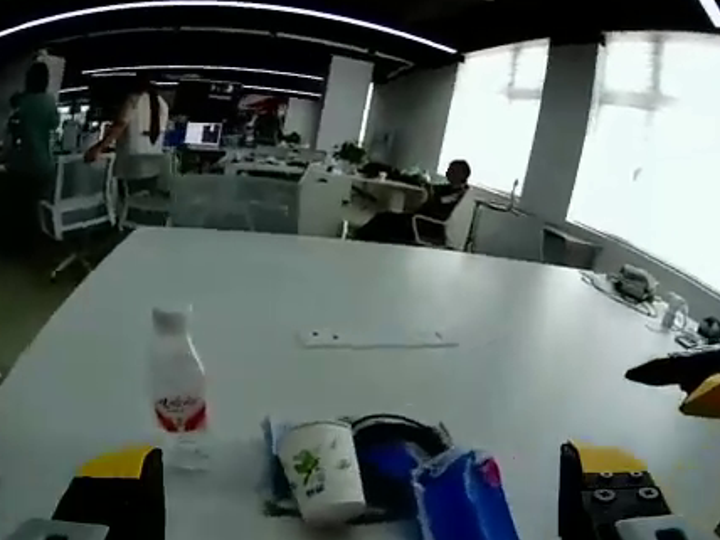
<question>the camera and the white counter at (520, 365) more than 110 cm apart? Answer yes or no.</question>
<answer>no</answer>
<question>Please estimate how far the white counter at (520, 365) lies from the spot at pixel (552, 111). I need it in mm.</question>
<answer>3095 mm or so.</answer>
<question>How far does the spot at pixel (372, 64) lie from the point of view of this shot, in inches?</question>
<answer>Approximately 211.4 in.</answer>
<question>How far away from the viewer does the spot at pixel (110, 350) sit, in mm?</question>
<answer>Depth: 413 mm.</answer>
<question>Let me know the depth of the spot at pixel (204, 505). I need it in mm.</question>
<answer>Depth: 248 mm.</answer>
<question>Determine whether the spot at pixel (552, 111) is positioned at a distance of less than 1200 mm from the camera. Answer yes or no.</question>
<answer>no</answer>
